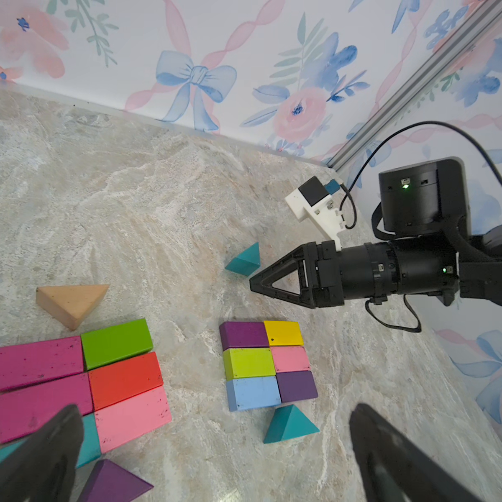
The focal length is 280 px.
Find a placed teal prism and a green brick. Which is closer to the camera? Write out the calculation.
Placed teal prism: at (289, 426), depth ~ 28.6 cm
Green brick: at (119, 342), depth ~ 25.5 cm
Compare the depths: 25.5 < 28.6
Closer: green brick
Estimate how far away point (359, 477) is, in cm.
33.3
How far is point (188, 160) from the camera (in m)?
0.46
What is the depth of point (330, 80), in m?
0.57
